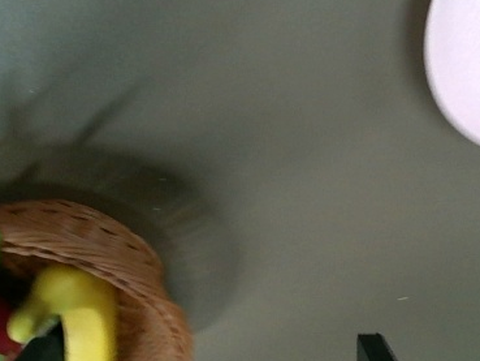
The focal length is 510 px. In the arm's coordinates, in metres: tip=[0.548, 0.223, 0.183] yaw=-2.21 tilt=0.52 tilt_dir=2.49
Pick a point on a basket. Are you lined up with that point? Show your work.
Basket: pixel (44, 232)
Spot straight below the gripper: (222, 77)
Gap right in the picture ≈ -0.108 m
Gap up in the picture ≈ -0.071 m
Picture right, in the arm's axes = (cos(yaw), sin(yaw)) = (cos(-2.21), sin(-2.21)) = (-0.597, -0.803)
Picture up, in the arm's axes = (-sin(yaw), cos(yaw)) = (0.803, -0.597)
Move = gap right × picture right + gap up × picture up = -0.108 × (-0.597, -0.803) + (-0.071) × (0.803, -0.597) = (0.007, 0.129) m
New position = tip + move = (0.548, 0.223) + (0.007, 0.129) = (0.555, 0.352) m
Length of the move = √(0.007² + 0.129²) = 0.129 m
Lined up (within 0.02 m)? 0.129 ≥ 0.02, so no
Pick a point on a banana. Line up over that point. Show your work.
Banana: pixel (70, 293)
Spot straight below the gripper: (222, 77)
Gap right in the picture ≈ -0.099 m
Gap up in the picture ≈ -0.115 m
Picture right, in the arm's axes = (cos(yaw), sin(yaw)) = (cos(-2.21), sin(-2.21)) = (-0.597, -0.803)
Picture up, in the arm's axes = (-sin(yaw), cos(yaw)) = (0.803, -0.597)
Move = gap right × picture right + gap up × picture up = -0.099 × (-0.597, -0.803) + (-0.115) × (0.803, -0.597) = (-0.033, 0.148) m
New position = tip + move = (0.548, 0.223) + (-0.033, 0.148) = (0.515, 0.371) m
Length of the move = √((-0.033)² + 0.148²) = 0.152 m
Lined up to begin with (within 0.02 m)? 0.152 ≥ 0.02, so no
